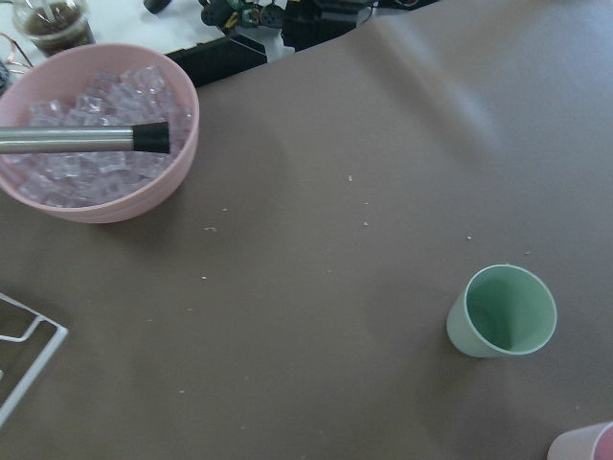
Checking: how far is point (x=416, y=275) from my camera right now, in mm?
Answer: Point (x=416, y=275) sits about 467 mm away.
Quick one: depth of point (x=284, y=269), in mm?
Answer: Close to 465 mm.
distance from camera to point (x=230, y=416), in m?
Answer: Maybe 0.41 m.
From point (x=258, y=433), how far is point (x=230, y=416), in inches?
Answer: They're about 1 in apart.
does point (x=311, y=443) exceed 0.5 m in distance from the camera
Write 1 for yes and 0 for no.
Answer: 0
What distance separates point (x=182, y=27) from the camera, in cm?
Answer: It's about 68 cm away.
